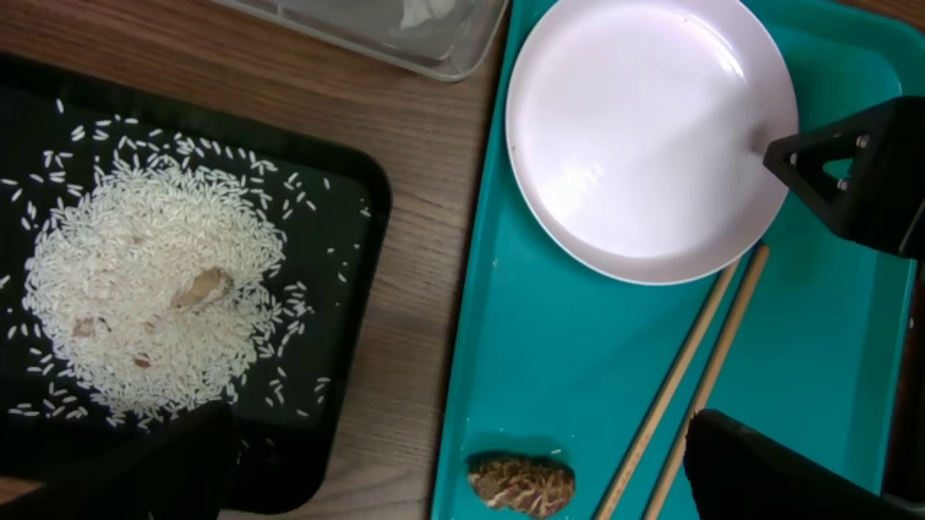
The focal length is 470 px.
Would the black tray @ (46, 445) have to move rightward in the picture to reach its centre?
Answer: yes
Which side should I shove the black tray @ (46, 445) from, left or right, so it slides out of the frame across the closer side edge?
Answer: right
